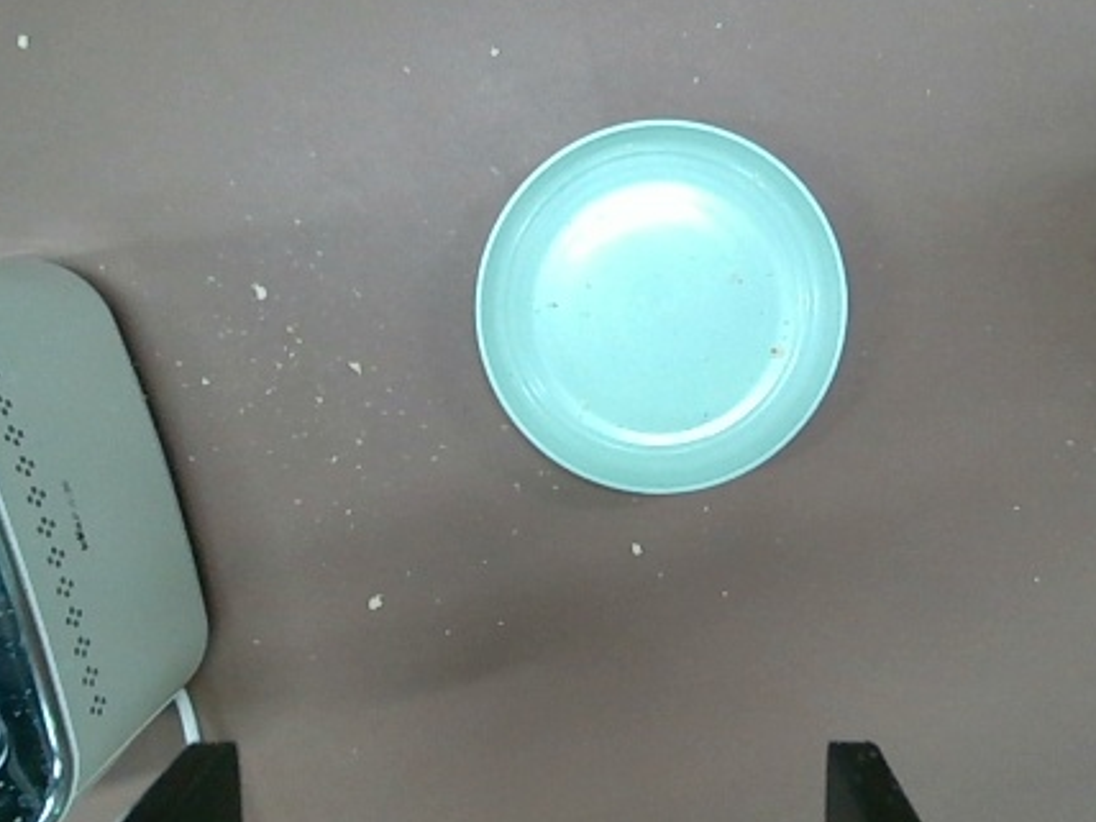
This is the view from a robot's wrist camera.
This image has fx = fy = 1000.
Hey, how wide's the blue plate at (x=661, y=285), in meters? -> Something like 0.198 m.
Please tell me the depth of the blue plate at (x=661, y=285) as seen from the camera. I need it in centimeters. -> 54.4 cm or so.
